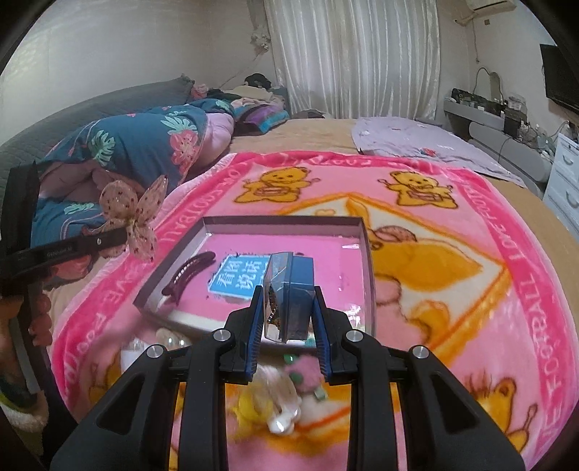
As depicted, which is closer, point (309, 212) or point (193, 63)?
point (309, 212)

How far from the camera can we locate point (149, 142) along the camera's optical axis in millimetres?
465

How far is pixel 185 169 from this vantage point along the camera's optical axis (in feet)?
1.895

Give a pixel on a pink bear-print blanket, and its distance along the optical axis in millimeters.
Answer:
[452, 235], 333 millimeters

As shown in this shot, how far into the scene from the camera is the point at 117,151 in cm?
40.0

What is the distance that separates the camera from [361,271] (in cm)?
30.2

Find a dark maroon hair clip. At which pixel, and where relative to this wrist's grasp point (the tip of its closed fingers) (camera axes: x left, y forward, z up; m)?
(186, 273), offset (0.157, 0.186, -0.018)

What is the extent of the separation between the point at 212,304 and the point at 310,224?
0.204 m

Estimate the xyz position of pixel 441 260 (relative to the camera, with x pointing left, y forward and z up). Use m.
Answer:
(-0.247, 0.293, -0.035)

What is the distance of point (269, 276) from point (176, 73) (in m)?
2.469

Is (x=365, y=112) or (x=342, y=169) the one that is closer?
(x=342, y=169)

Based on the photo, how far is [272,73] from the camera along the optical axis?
7.085 ft

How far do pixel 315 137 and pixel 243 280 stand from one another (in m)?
0.891

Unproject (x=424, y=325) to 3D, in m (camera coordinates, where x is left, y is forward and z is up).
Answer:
(-0.166, 0.216, -0.106)

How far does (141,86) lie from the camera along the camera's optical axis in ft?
3.975

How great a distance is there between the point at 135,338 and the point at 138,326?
41 mm

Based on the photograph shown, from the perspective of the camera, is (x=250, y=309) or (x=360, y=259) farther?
(x=360, y=259)

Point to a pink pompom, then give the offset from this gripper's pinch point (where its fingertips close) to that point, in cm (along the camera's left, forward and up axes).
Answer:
(304, 371), offset (-1.4, 4.8, -8.5)

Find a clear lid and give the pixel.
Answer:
(289, 290)

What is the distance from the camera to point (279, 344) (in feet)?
0.624

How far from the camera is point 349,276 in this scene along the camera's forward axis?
29.8cm
